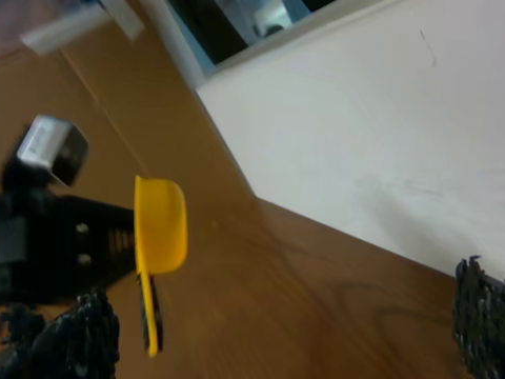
the yellow scoop at (x=161, y=230) depth (from camera): 19.6 cm.
the yellow scoop at (x=161, y=230) L/R: Left.
